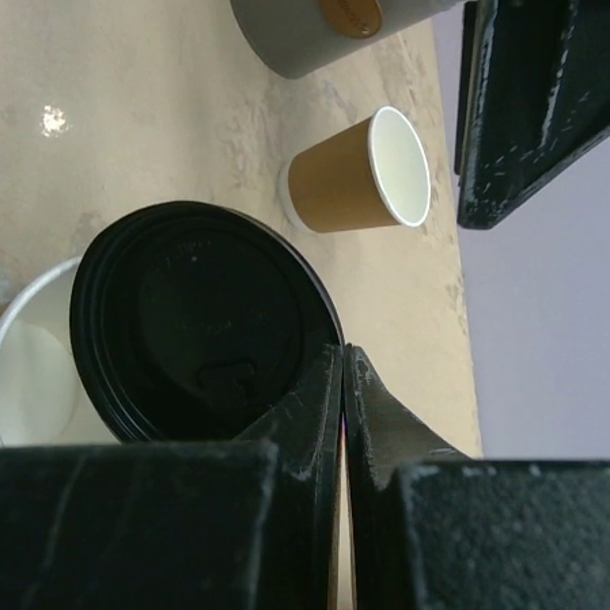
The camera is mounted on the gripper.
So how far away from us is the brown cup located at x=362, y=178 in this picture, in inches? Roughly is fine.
About 14 in from the camera.
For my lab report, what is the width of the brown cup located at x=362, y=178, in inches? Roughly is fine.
Around 3 in, I'd say.
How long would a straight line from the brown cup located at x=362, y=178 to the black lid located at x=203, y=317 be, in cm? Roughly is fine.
Roughly 21 cm.
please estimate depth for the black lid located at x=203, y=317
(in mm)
Around 166 mm.
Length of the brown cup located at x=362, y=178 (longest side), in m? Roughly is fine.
around 0.11 m
